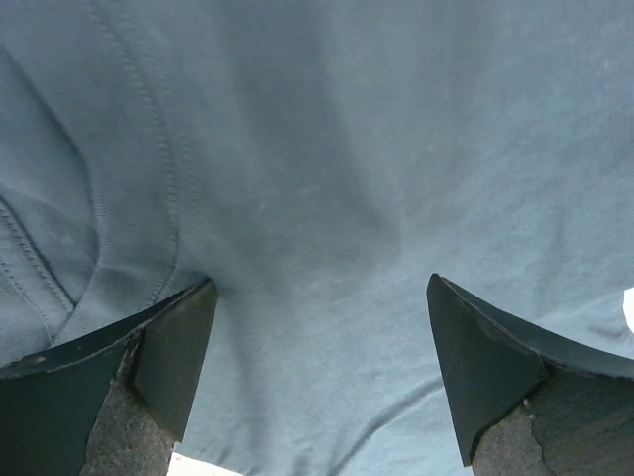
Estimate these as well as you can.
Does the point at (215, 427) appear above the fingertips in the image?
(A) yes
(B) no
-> B
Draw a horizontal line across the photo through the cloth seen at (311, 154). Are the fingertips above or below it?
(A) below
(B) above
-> A
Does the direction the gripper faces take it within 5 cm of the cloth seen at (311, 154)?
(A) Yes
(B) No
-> A
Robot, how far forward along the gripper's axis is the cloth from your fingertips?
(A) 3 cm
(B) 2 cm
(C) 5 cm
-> A
